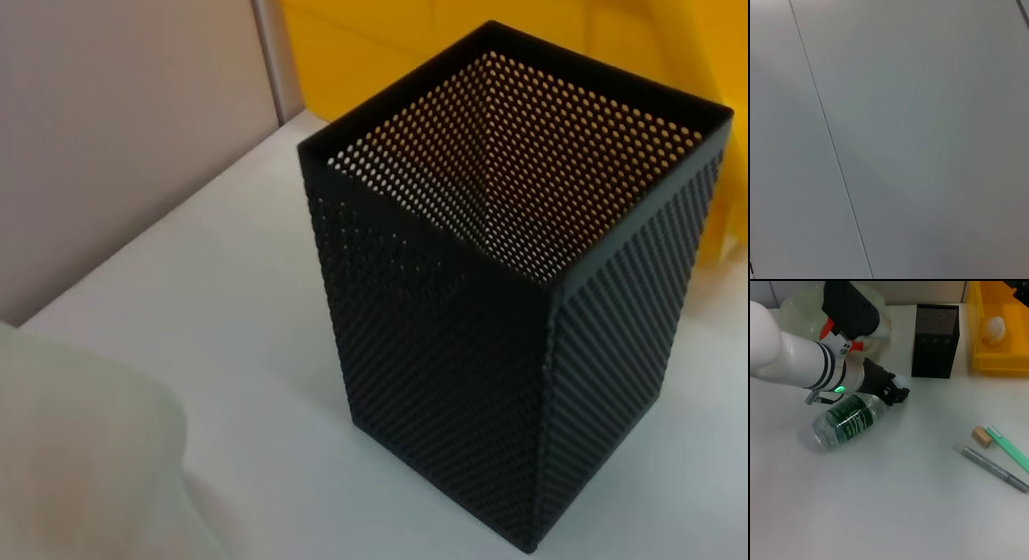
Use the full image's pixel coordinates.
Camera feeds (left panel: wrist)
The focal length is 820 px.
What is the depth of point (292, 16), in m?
0.340
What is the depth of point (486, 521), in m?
0.235
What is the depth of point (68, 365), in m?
0.217
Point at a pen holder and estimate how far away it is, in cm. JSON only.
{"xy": [515, 298], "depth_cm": 15.9}
